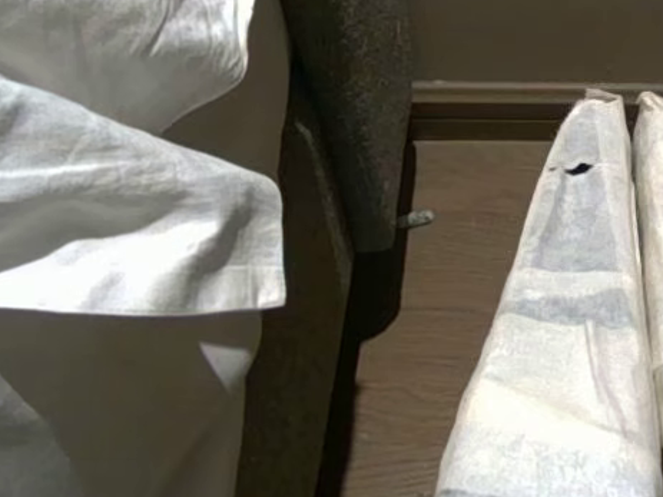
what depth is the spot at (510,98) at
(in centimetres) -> 99.2 cm
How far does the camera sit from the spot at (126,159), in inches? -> 12.0 in
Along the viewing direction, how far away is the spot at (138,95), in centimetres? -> 34.5 cm
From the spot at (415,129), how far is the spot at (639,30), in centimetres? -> 28.2 cm
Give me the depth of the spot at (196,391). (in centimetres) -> 42.7 cm
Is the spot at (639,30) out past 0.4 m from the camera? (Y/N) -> Y
